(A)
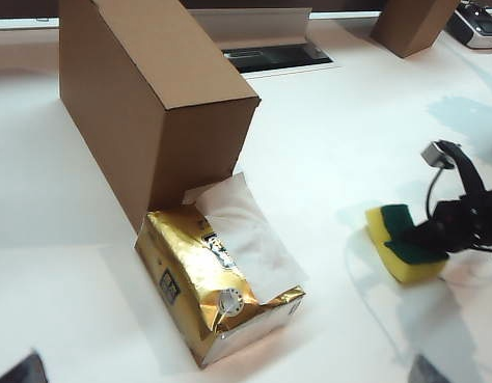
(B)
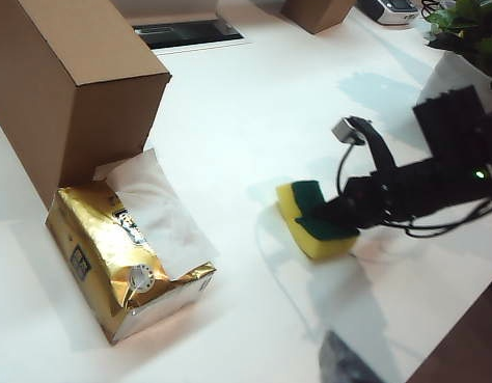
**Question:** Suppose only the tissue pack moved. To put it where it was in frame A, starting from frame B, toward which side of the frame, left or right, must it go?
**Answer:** Right.

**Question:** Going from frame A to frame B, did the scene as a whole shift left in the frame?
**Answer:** Yes.

